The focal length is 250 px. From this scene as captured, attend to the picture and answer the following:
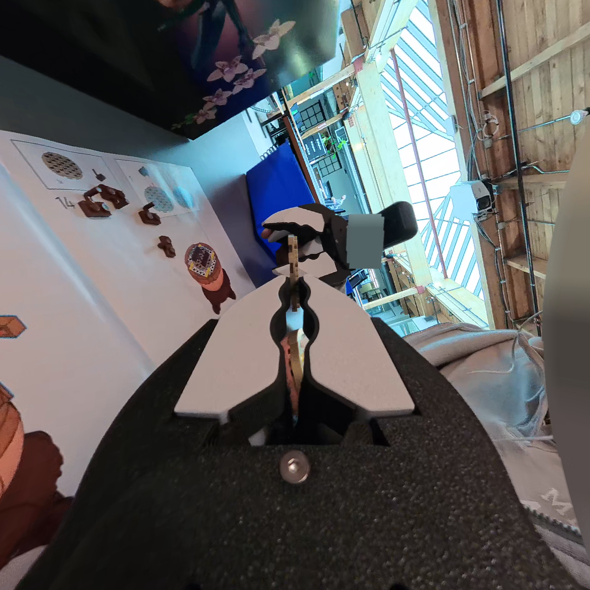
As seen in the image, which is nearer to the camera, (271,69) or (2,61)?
(2,61)

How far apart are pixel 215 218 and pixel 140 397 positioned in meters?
0.26

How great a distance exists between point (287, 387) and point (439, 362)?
0.23 metres

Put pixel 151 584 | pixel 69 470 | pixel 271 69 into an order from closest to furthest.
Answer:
pixel 151 584 → pixel 69 470 → pixel 271 69

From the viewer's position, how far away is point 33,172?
4.69 inches

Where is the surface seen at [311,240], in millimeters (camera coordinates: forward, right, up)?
(312, 21, 68)

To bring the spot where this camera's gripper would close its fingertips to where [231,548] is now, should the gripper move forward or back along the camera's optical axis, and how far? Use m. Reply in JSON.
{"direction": "back", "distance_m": 0.104}

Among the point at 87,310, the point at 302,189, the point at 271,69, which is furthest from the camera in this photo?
the point at 302,189

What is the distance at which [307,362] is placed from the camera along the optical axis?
2.98 inches

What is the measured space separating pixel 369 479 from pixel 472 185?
13.691ft

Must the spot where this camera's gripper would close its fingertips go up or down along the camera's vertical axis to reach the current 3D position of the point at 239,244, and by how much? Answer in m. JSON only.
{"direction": "up", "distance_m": 0.061}

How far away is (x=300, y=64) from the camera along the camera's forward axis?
0.25 metres

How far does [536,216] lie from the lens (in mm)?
3440

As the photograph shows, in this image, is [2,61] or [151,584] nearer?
[151,584]

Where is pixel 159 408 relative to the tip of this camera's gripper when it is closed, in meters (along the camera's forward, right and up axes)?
(-0.079, -0.036, -0.039)

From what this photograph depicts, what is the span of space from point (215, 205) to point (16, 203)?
8.57 inches

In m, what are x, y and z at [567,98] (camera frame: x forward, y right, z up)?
(2.560, 2.817, 2.035)

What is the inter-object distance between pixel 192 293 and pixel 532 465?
33.3 cm

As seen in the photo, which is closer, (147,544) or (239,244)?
(147,544)

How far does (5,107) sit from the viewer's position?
4.70 inches

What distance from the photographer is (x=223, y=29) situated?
168 millimetres

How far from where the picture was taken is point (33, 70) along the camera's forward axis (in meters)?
0.14

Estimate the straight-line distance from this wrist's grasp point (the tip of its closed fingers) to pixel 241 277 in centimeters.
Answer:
17.5

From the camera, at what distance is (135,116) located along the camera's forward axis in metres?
0.22

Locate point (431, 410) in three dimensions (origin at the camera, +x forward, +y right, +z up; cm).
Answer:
(6.3, 3.5, -2.9)

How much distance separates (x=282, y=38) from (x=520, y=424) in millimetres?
418

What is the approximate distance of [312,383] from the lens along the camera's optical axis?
0.231 ft
